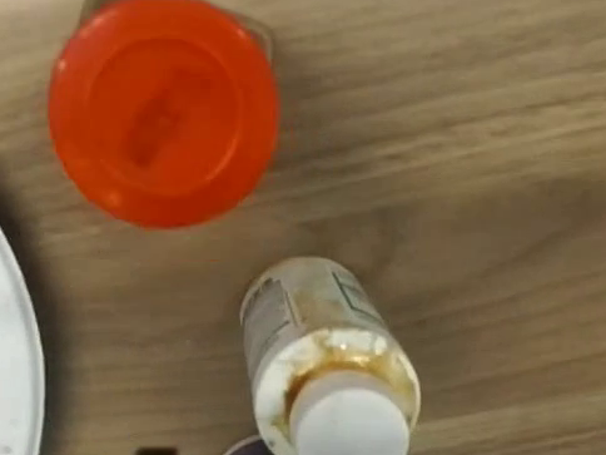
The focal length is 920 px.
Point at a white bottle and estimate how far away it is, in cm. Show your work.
Pixel: (336, 395)
Endpoints: (257, 421), (390, 333)
Size in the image = √((390 − 257)² + (421 − 333)²) = 159 px
Actual size ≈ 3.9 cm
Distance = focal length × actual size / size in the image = 920 × 3.9 / 159 = 22.6 cm
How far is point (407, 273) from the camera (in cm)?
29.7
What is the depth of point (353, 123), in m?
0.279
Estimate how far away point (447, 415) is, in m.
0.315
